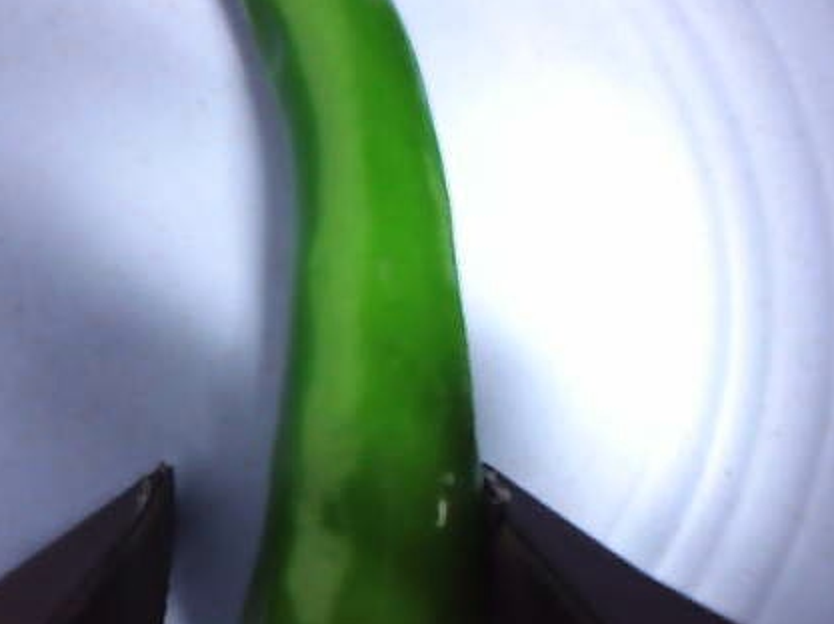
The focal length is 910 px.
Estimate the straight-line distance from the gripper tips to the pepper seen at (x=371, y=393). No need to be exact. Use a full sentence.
The distance separating the pepper seen at (x=371, y=393) from the fingertips is 24 mm.
